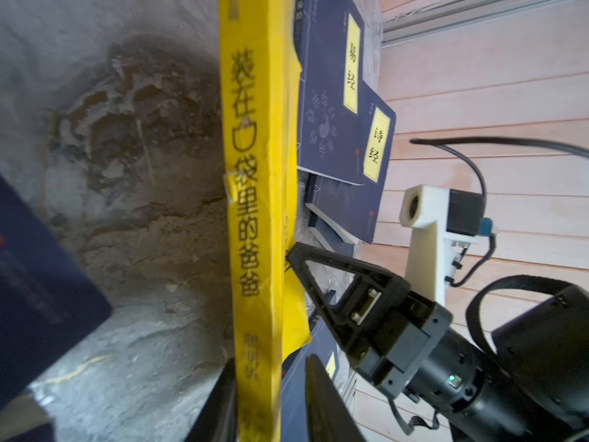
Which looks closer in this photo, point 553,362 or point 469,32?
point 553,362

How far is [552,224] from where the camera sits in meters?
0.48

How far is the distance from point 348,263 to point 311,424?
127 mm

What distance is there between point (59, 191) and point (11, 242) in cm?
3.0

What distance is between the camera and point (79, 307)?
0.07 m

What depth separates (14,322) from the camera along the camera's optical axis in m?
0.06

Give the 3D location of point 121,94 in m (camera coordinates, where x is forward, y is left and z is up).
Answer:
(0.094, 0.069, 0.047)

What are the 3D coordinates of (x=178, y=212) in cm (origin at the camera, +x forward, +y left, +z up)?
(12.2, 5.9, 0.4)

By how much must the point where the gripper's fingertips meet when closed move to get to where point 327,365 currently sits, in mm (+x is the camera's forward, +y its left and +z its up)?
(248, -53, -134)

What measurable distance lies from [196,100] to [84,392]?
13.1 centimetres

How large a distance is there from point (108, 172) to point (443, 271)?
209 mm

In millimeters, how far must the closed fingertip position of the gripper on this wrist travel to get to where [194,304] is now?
65

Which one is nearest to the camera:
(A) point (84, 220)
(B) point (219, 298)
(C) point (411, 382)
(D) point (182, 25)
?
(A) point (84, 220)

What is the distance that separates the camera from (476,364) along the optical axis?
179 mm

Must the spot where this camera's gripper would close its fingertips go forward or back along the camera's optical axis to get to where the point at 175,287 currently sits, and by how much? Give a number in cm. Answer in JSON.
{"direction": "forward", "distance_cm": 2.9}

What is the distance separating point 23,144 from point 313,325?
27.8cm

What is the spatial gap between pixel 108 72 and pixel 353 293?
0.627 ft

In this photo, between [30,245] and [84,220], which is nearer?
[30,245]

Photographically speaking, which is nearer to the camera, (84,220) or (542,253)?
(84,220)

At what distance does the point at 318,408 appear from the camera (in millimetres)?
70

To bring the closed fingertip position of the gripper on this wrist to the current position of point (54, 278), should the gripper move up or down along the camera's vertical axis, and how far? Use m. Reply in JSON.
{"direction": "up", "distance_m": 0.037}

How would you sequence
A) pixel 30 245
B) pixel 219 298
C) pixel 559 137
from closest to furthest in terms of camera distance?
pixel 30 245
pixel 219 298
pixel 559 137

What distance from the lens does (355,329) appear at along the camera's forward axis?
0.18 meters

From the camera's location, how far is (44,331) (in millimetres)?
61

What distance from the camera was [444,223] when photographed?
0.621 ft

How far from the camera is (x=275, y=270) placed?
2.41 inches

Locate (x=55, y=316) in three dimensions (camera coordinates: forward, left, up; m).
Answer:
(0.063, 0.067, -0.025)
